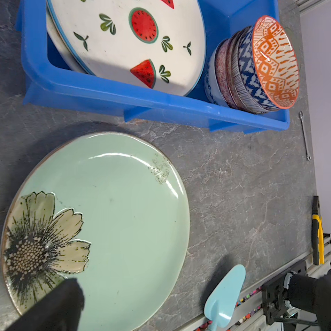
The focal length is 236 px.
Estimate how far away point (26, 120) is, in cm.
22.2
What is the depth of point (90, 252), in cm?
24.2
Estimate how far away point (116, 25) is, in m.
0.263
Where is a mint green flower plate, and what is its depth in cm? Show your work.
Position in the image: (115, 228)
Edge pixels: (17, 191), (177, 280)
Size in pixels = √((177 - 17)² + (280 - 191)²) = 183 px
Physical size ≈ 19.7 cm
Depth = focal length · physical size / size in pixels = 236 · 19.7 / 183 = 25.4 cm
